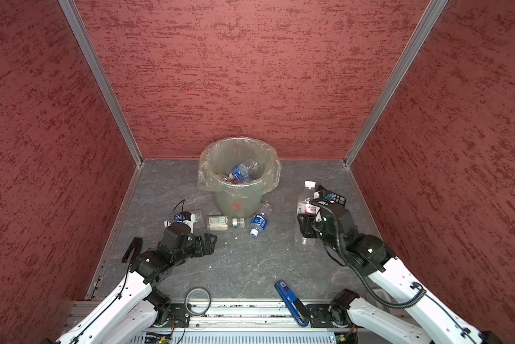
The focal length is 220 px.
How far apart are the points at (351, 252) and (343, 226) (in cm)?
6.1
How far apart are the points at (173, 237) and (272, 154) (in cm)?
49.0
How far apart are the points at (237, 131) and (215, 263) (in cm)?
63.6
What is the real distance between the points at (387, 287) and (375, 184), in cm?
70.7
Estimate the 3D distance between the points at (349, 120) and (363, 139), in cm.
14.2
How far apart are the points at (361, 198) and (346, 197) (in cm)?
13.2
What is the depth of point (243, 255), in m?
0.90
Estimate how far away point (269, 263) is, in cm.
87.8
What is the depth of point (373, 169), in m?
1.06
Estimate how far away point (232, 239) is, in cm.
94.5
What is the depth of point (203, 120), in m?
1.07
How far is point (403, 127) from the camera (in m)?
0.87
